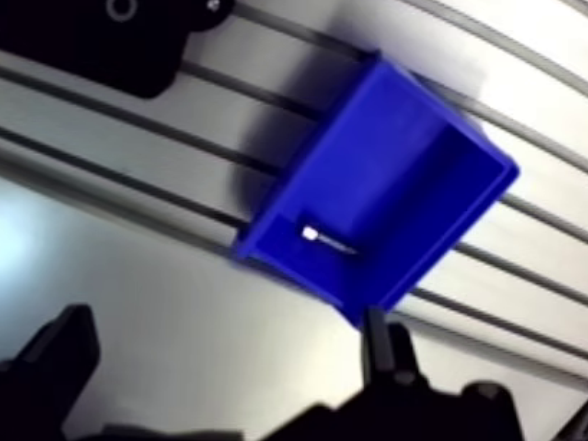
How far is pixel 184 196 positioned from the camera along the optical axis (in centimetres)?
40.9

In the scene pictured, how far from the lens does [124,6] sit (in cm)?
34.1

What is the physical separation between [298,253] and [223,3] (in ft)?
0.592

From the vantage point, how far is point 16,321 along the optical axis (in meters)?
0.477

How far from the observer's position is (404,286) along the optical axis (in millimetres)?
338

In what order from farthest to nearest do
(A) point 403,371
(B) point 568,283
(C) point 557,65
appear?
(B) point 568,283
(C) point 557,65
(A) point 403,371

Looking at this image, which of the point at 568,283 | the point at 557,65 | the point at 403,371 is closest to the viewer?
the point at 403,371

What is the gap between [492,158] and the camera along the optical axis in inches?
12.30

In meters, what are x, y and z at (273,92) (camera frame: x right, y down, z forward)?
(-0.014, -0.086, 0.365)

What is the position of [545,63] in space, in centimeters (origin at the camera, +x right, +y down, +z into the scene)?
(16.9, -10.9, 33.6)

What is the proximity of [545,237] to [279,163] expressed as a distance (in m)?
0.207

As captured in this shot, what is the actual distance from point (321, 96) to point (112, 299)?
0.244 meters

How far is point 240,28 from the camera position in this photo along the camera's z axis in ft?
1.138

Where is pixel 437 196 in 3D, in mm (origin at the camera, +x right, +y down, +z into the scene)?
(95, -17, 359)

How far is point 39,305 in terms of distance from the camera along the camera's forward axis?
463 millimetres

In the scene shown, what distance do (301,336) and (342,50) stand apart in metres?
0.228

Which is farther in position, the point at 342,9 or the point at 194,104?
the point at 194,104

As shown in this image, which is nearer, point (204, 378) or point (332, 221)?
point (332, 221)

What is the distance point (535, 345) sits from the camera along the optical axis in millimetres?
435

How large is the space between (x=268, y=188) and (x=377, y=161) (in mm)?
81

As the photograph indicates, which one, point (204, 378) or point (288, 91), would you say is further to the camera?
point (204, 378)

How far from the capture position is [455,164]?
35.9 centimetres

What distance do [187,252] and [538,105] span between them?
10.96 inches
